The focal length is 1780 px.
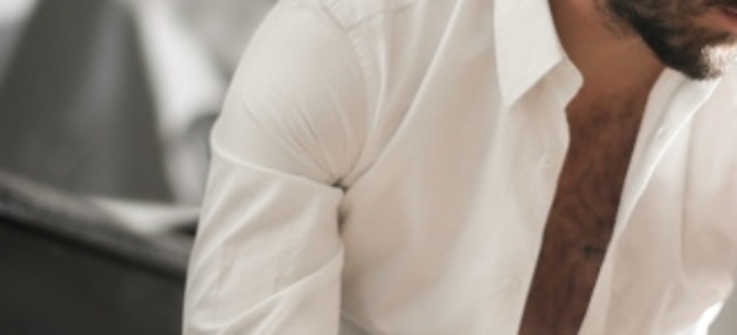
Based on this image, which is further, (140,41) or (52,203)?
(140,41)

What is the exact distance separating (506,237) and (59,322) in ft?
1.39

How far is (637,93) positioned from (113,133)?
4.89ft

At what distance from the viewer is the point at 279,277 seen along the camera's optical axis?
1447 millimetres

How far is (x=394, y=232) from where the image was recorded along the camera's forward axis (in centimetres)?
156

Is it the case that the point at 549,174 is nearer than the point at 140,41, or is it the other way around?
the point at 549,174

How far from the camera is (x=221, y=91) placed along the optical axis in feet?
9.87

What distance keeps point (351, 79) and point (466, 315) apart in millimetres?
228

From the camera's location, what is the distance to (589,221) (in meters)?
1.61

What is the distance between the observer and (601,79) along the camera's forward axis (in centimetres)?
163

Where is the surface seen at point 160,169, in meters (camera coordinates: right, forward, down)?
(-0.34, 2.98, 0.00)

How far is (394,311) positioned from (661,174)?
27cm

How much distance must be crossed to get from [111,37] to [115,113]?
126 mm

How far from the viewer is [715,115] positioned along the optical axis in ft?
5.19

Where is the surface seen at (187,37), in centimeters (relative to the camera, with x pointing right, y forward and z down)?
(-30, 300, -22)

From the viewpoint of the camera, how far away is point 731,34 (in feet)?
4.90

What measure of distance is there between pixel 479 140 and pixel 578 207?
113 mm

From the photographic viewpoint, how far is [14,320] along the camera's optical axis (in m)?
1.57

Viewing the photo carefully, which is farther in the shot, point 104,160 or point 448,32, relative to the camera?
point 104,160

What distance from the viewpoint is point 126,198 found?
9.70ft

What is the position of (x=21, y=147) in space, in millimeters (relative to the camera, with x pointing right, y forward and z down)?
(-558, 2899, -33)
